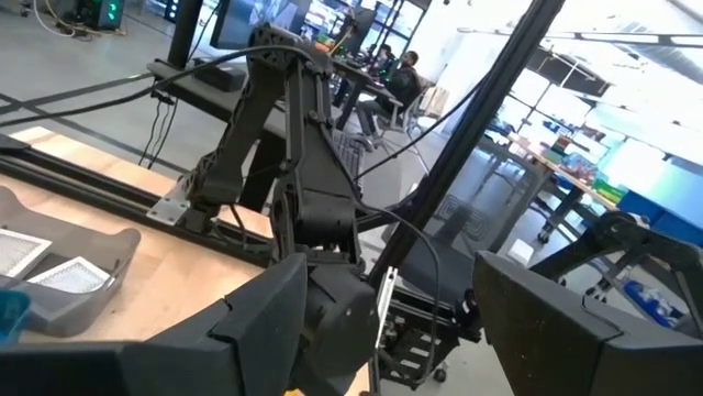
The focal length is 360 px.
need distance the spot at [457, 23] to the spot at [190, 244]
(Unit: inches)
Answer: 191.2
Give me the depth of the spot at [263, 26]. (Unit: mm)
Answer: 445
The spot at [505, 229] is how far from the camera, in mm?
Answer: 1868
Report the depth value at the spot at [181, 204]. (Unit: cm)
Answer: 69.4
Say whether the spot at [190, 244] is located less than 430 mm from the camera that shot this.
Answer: no
